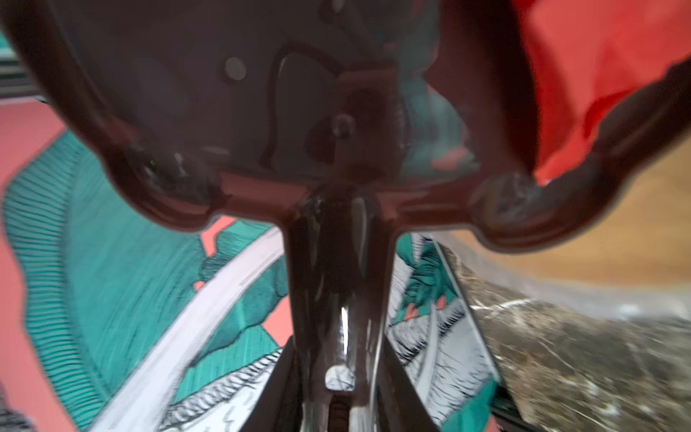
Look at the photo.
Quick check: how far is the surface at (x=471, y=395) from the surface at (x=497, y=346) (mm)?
roughly 123 millimeters
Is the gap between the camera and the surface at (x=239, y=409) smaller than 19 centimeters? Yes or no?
no
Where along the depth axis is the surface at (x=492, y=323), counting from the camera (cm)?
40.5 centimeters or so.
